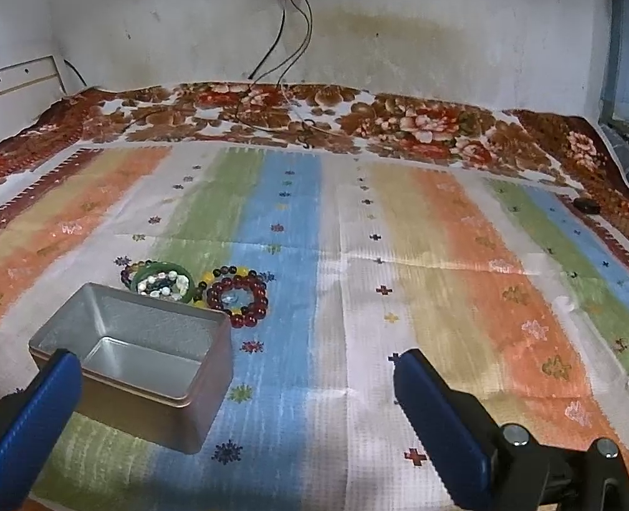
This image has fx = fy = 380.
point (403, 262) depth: 509 mm
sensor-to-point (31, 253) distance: 431 mm
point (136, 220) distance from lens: 536 mm
